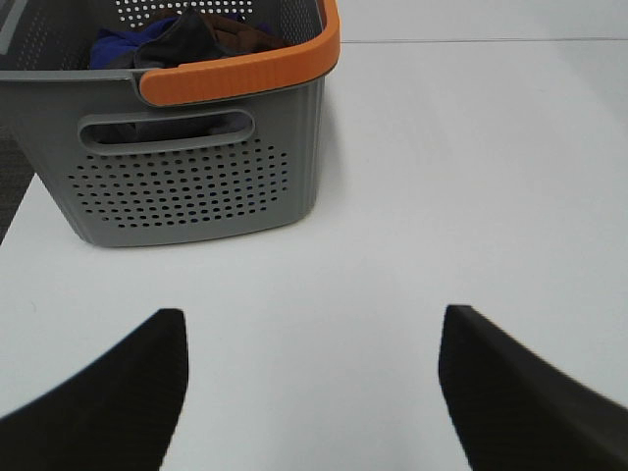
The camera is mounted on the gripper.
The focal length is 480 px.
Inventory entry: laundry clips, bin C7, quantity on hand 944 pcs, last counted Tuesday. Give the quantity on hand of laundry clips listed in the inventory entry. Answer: 944 pcs
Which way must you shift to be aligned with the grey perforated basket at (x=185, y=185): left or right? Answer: Easy: left.
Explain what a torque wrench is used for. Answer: A torque wrench is used to tighten a bolt or nut to a specific torque.
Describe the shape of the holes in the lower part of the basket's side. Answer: They are small, narrow upright slots arranged in rows.
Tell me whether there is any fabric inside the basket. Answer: Yes, there is fabric inside the basket.
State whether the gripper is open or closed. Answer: The gripper looks open, with a wide gap between the two dark fingers at the bottom edge.
